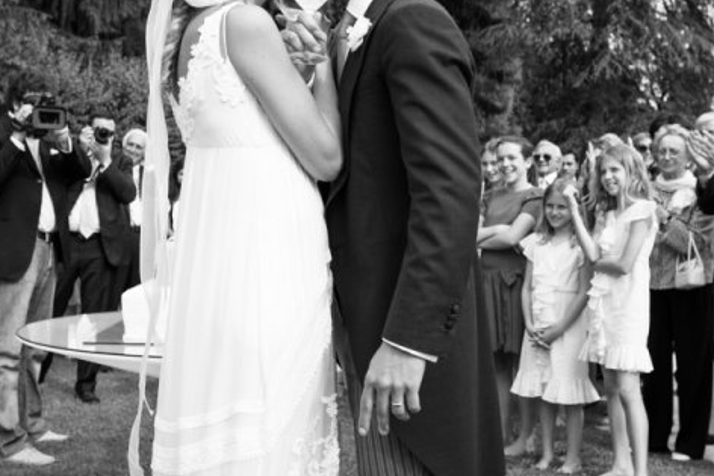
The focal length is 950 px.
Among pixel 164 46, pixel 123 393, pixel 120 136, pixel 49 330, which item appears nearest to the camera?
pixel 164 46

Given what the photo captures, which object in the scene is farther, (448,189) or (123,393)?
(123,393)

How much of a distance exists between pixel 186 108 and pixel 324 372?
2.53 feet

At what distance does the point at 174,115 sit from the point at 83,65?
15.7 m

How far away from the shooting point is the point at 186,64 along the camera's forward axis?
2568 mm

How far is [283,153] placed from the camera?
238 centimetres

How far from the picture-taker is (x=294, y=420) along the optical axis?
2.35m

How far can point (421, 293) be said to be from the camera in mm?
2097

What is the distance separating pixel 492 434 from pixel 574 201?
3.73 meters

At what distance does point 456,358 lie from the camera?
2.28 metres

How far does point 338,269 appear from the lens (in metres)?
2.38

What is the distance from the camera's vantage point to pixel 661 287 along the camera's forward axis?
21.1 ft

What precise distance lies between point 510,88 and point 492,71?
0.80m

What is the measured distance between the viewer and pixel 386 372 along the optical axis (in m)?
2.12

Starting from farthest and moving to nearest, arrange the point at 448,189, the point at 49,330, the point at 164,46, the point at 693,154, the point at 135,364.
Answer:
the point at 693,154, the point at 49,330, the point at 135,364, the point at 164,46, the point at 448,189

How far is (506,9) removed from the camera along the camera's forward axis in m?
26.4

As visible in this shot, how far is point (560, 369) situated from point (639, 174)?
1.29 meters

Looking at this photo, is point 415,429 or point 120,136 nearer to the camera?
point 415,429

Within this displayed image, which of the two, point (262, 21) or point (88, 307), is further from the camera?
point (88, 307)

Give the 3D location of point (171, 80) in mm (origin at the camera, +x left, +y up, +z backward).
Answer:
(539, 458, -2726)

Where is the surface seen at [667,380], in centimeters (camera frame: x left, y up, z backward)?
(-206, -93, -646)

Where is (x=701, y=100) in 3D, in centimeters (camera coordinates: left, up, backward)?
(-1002, 403, -2774)

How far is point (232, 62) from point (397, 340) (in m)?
0.84
